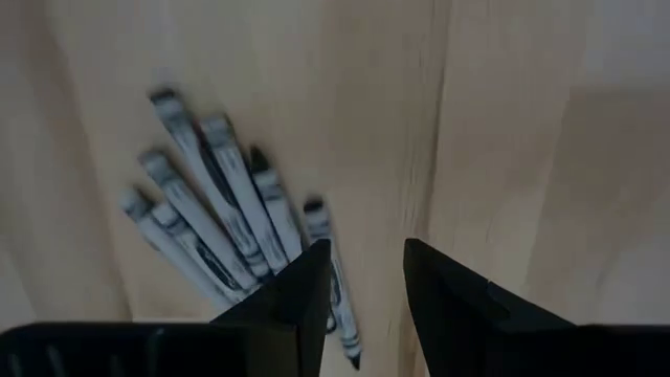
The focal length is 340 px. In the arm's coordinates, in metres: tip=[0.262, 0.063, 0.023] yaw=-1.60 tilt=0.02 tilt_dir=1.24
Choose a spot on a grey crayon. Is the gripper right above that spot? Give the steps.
Grey crayon: at (173, 114)
Going straight down, the gripper lands at: (366, 209)
Offset right in the image ≈ -0.069 m
Offset up in the image ≈ 0.039 m
Image right, in the arm's axes = (cos(yaw), sin(yaw)) = (cos(-1.60), sin(-1.60)) = (-0.029, -1.000)
Image up, in the arm's axes = (-sin(yaw), cos(yaw)) = (1.000, -0.029)
Move = offset right · image right + offset up · image up = -0.069 · (-0.029, -1.000) + 0.039 · (1.000, -0.029) = (0.041, 0.068) m
Goal = tip + move = (0.262, 0.063) + (0.041, 0.068) = (0.303, 0.131) m
Distance to move = √(0.041² + 0.068²) = 0.079 m
Lined up (within 0.02 m)? 0.079 ≥ 0.02, so no
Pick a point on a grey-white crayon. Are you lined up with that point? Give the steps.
Grey-white crayon: at (217, 130)
Going straight down, the gripper lands at: (366, 209)
Offset right in the image ≈ -0.055 m
Offset up in the image ≈ 0.033 m
Image right, in the arm's axes = (cos(yaw), sin(yaw)) = (cos(-1.60), sin(-1.60)) = (-0.029, -1.000)
Image up, in the arm's axes = (-sin(yaw), cos(yaw)) = (1.000, -0.029)
Move = offset right · image right + offset up · image up = -0.055 · (-0.029, -1.000) + 0.033 · (1.000, -0.029) = (0.035, 0.054) m
Goal = tip + move = (0.262, 0.063) + (0.035, 0.054) = (0.297, 0.117) m
Distance to move = √(0.035² + 0.054²) = 0.064 m
Lined up (within 0.02 m)? 0.064 ≥ 0.02, so no
